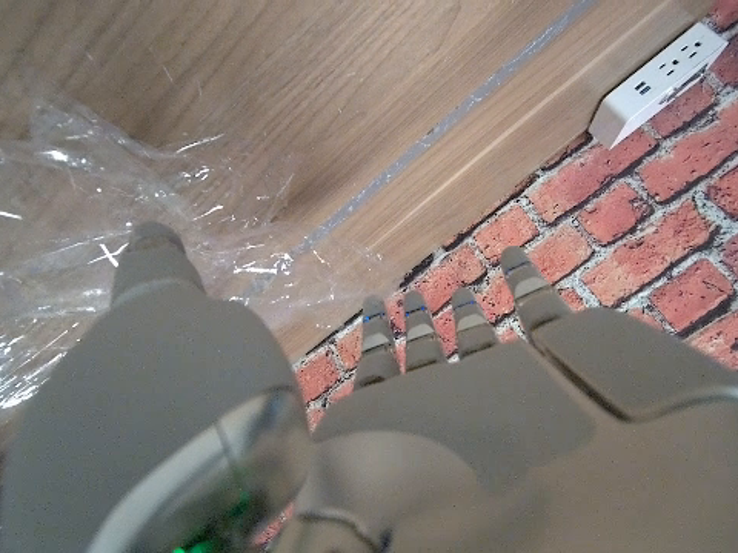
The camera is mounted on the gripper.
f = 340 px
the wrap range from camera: 18.1 cm
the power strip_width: 5.2 cm
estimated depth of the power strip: 43.4 cm
